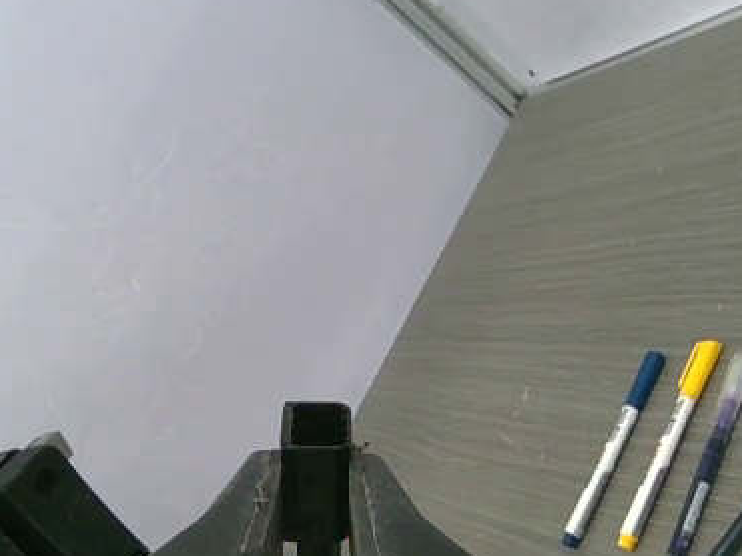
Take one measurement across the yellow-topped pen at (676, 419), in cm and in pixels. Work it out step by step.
Real size ≈ 13.9 cm
Endpoints: (620, 547), (711, 341)
Size in pixels = sqrt((711 - 620)^2 + (547 - 341)^2) = 225 px
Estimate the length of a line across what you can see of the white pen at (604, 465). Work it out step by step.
Real size ≈ 14.1 cm
Endpoints: (567, 547), (658, 352)
Size in pixels = sqrt((658 - 567)^2 + (547 - 352)^2) = 215 px
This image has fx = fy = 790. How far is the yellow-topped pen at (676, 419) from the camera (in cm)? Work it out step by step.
Distance = focal length * real size / size in pixels = 790 * 13.9 / 225 = 48.8 cm
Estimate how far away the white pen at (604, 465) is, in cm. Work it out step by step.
Distance = focal length * real size / size in pixels = 790 * 14.1 / 215 = 51.8 cm
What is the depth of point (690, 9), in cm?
71.4
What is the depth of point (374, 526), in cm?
10.1
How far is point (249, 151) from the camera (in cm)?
82.3
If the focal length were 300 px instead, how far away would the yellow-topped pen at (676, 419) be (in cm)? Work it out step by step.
Distance = focal length * real size / size in pixels = 300 * 13.9 / 225 = 18.5 cm
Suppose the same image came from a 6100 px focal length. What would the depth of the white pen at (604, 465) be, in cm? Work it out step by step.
Distance = focal length * real size / size in pixels = 6100 * 14.1 / 215 = 400.0 cm
